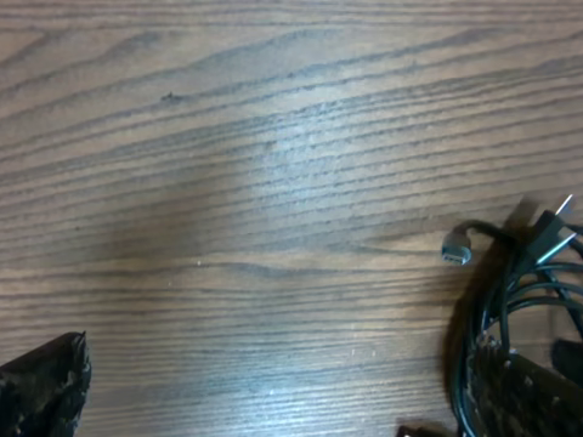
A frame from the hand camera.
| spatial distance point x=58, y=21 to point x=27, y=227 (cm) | 10.7 |
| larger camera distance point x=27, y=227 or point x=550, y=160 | point x=550, y=160 |
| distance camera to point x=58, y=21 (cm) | 19.6 |
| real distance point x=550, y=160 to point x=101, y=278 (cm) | 27.0 |
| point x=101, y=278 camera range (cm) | 21.2 |
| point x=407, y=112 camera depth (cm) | 22.4 |
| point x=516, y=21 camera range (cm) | 22.8 |
